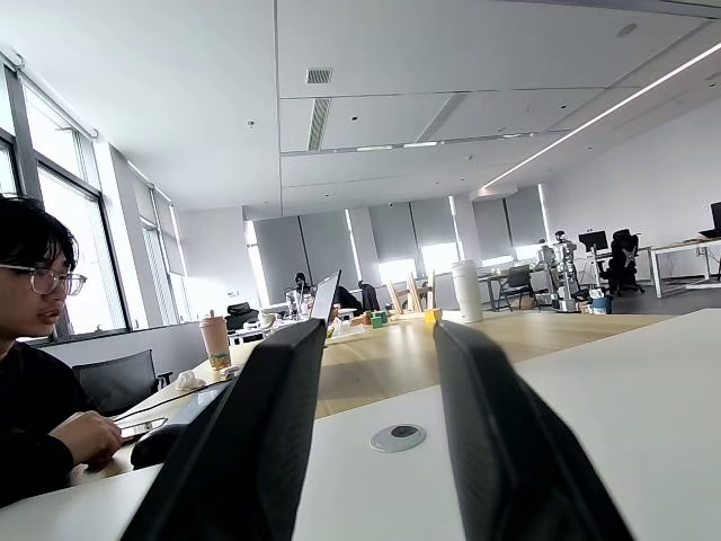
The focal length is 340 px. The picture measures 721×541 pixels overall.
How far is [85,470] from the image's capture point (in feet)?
1.568

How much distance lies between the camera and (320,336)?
9.3 centimetres

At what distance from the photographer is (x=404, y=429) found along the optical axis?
1.135ft

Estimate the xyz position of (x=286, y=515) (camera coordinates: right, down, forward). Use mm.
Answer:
(-17, 44, 69)

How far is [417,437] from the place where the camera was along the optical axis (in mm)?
326

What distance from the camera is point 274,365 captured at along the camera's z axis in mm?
68

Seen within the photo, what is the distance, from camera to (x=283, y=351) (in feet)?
0.233

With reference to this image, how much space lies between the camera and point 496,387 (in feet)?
0.213

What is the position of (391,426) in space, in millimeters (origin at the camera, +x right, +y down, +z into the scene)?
(24, 139, 361)

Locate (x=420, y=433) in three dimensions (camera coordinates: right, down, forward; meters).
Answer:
(0.050, 0.135, 0.333)

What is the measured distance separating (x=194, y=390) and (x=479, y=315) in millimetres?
814

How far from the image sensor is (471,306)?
102.4 centimetres

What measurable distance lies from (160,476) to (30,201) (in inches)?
30.75

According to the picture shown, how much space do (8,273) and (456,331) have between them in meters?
0.743

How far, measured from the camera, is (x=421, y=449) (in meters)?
0.304
